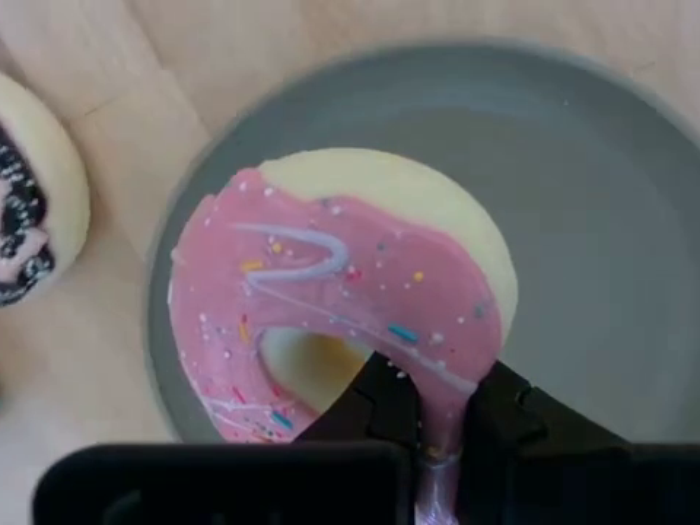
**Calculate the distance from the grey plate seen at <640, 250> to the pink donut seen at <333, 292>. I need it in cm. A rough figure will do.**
Approx. 11 cm.

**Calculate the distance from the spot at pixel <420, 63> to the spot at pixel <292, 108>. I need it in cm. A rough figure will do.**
Approx. 4 cm.

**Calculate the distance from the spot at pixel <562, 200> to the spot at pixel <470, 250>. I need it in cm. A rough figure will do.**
Approx. 9 cm.

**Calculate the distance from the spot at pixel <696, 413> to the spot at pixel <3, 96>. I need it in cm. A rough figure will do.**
Approx. 25 cm.

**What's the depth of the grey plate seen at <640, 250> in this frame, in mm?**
Approx. 145 mm.

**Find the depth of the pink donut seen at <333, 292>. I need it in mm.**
Approx. 84 mm.

